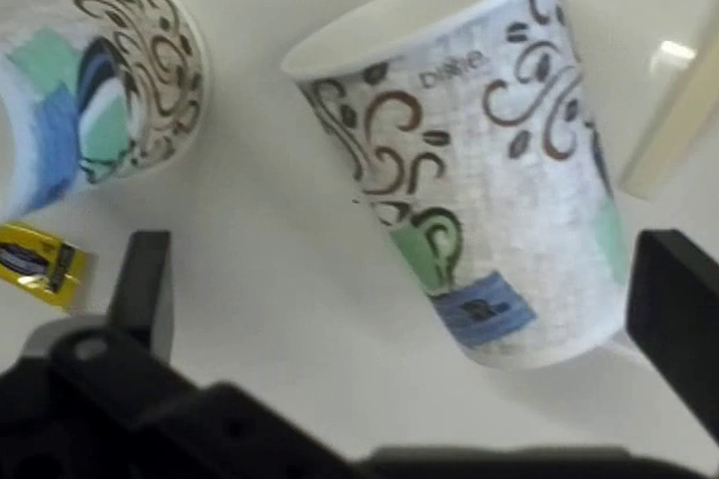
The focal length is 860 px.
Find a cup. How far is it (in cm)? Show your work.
Position in the image: (440, 75)
Endpoints: (378, 220), (592, 125)
Size in pixels = sqrt((592 - 378)^2 + (220 - 125)^2) = 234 px
Real size: about 6.7 cm
Depth = focal length * real size / size in pixels = 860 * 6.7 / 234 = 24.6 cm
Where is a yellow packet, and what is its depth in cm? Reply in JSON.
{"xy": [19, 254], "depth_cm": 37.2}
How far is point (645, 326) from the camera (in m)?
0.154
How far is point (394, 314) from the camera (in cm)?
33.5
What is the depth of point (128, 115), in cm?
27.8
